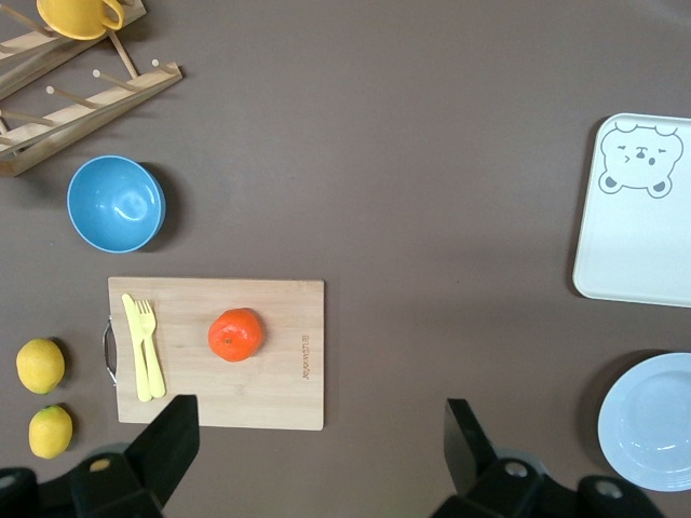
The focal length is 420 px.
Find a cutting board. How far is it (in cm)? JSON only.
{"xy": [272, 389], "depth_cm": 65.2}
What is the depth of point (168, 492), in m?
0.12
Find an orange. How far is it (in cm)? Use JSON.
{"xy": [235, 334], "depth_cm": 58.5}
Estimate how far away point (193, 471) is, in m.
0.69
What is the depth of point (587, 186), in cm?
60.4
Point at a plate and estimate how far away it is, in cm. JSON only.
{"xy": [644, 425], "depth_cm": 64.3}
